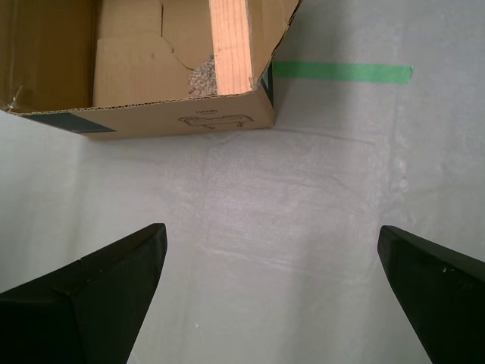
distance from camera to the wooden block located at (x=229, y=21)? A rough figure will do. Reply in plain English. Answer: The distance between the lens and the wooden block located at (x=229, y=21) is 10 inches.
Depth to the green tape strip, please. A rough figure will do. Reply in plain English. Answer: Measured from the camera, the green tape strip is 12 inches away.
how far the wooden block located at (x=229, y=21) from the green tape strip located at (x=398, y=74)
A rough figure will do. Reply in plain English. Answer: The wooden block located at (x=229, y=21) and the green tape strip located at (x=398, y=74) sit about 7 inches from each other.
